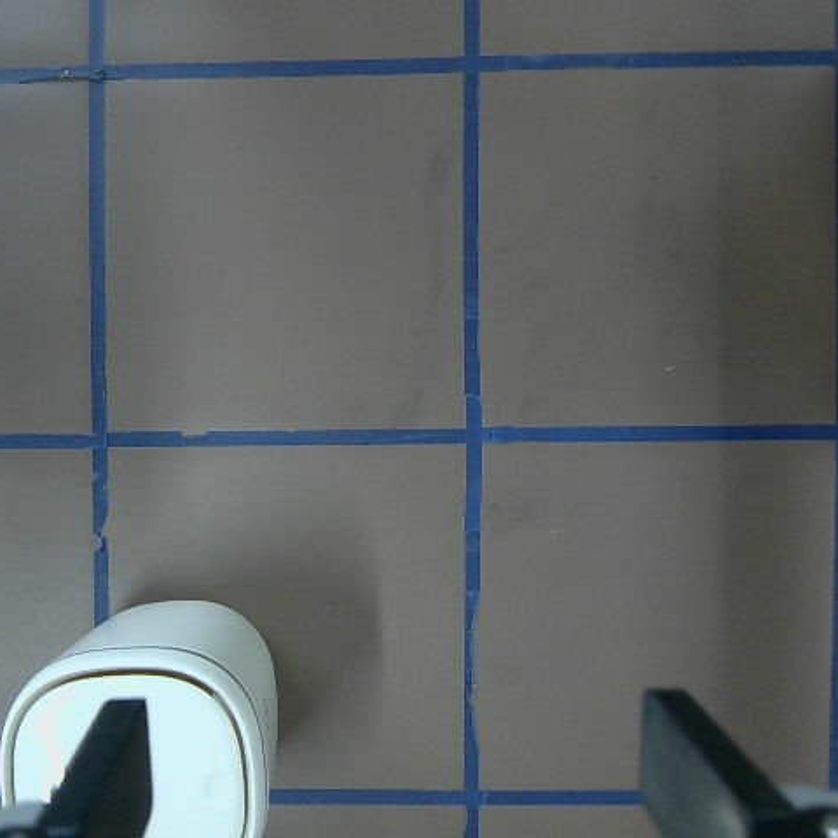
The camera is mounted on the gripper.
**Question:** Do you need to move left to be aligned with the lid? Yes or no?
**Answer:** Yes

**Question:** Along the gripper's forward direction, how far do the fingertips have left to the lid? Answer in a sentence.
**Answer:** The gripper's remaining advance to be level with the lid is 8.8 in.

